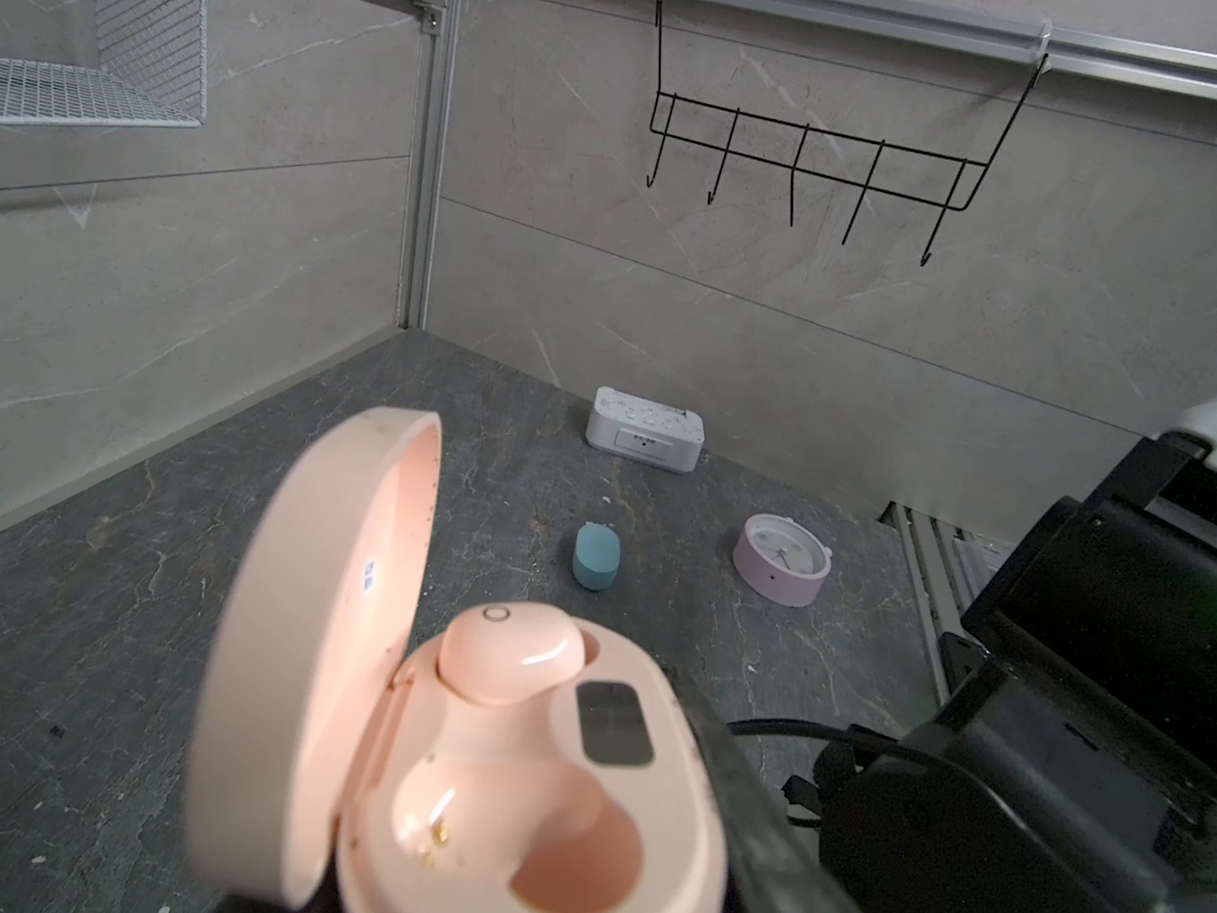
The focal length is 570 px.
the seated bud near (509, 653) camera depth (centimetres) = 8
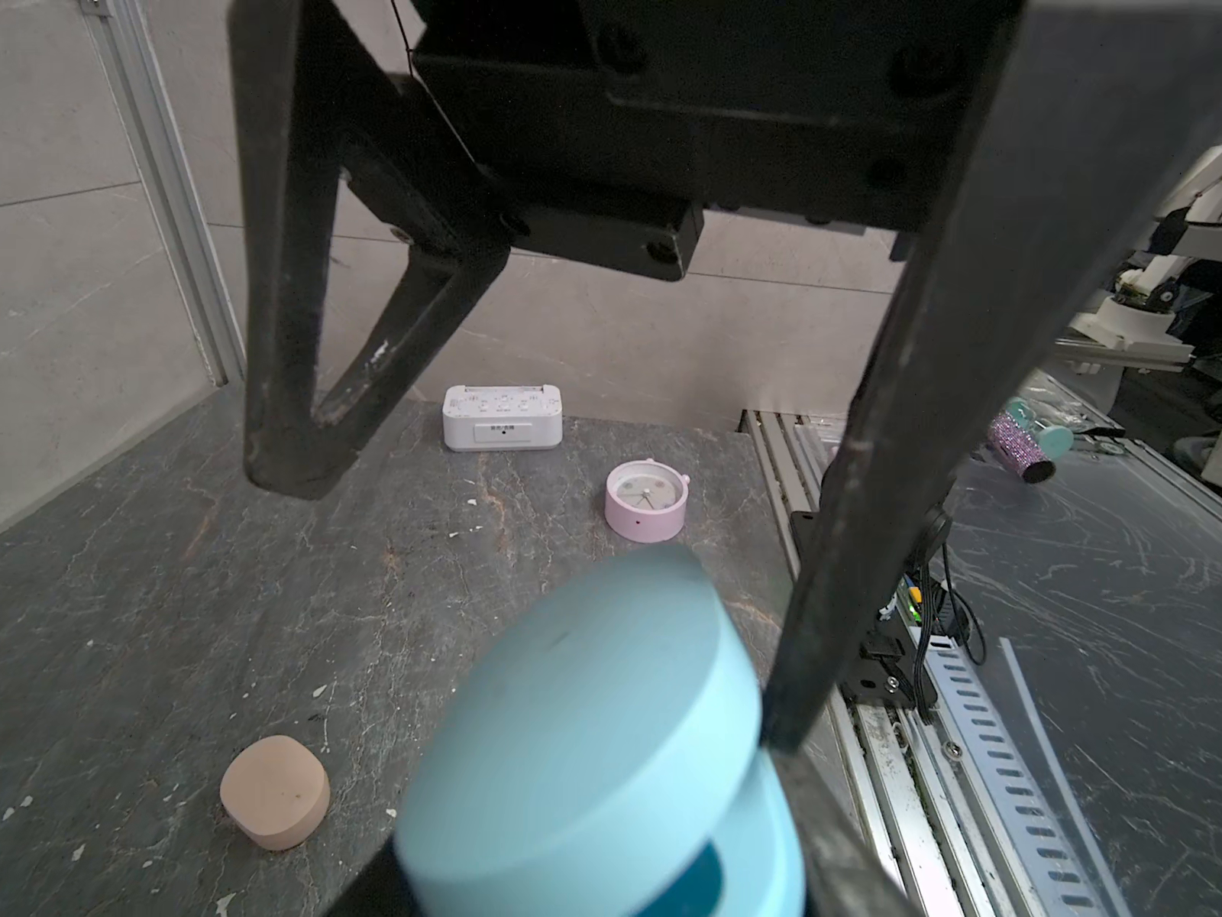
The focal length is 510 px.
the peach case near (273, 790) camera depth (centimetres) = 29
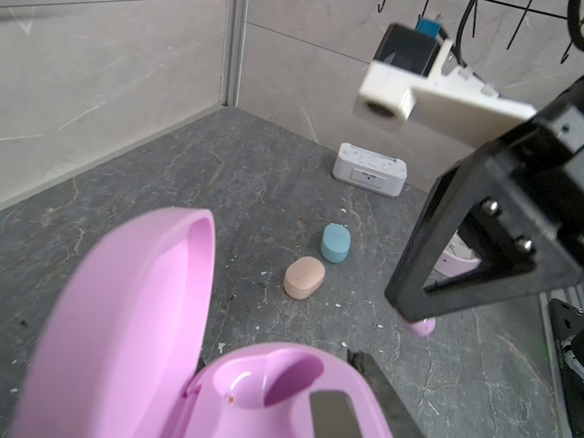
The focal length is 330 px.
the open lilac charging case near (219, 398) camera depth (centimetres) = 7
